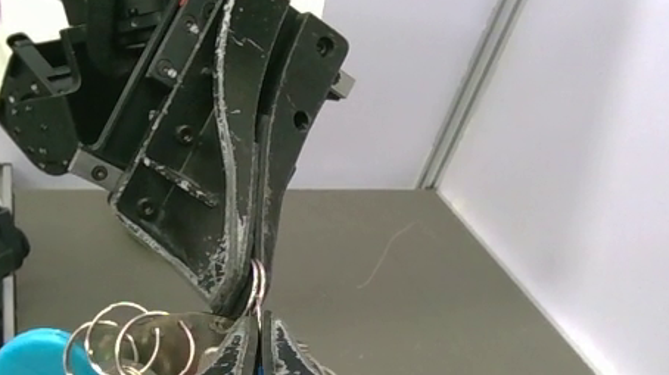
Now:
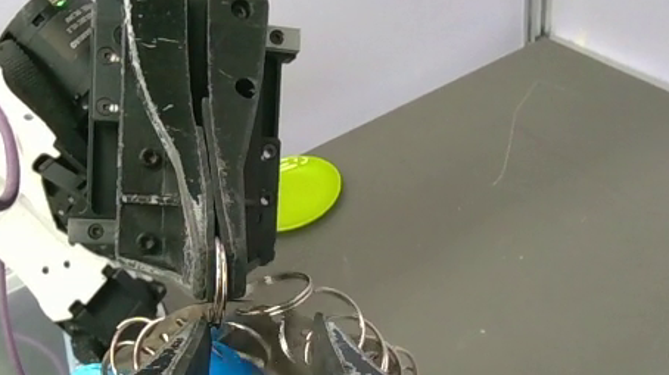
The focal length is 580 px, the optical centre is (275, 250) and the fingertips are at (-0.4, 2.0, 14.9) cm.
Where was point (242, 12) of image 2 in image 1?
[323, 49]
